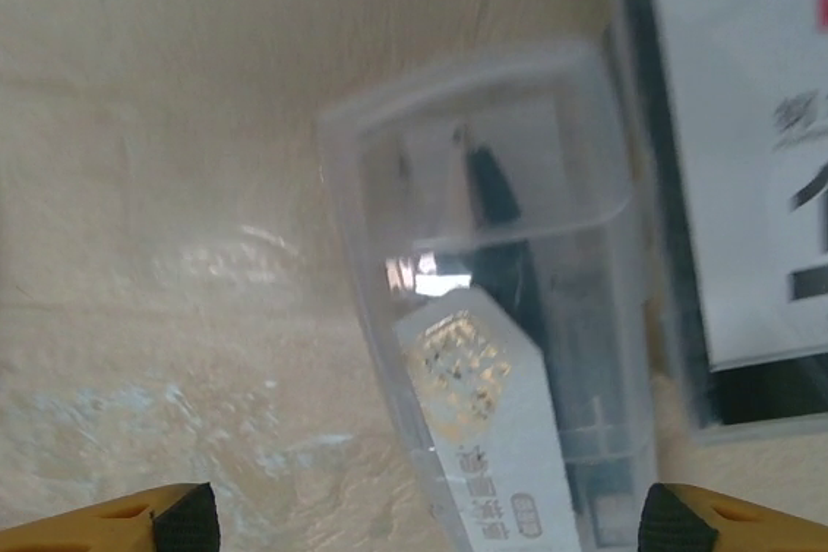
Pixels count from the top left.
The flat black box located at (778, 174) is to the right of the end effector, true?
yes
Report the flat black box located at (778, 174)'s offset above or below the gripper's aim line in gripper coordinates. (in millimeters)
Up by 55 mm.
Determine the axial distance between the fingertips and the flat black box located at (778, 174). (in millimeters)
About 8 mm.
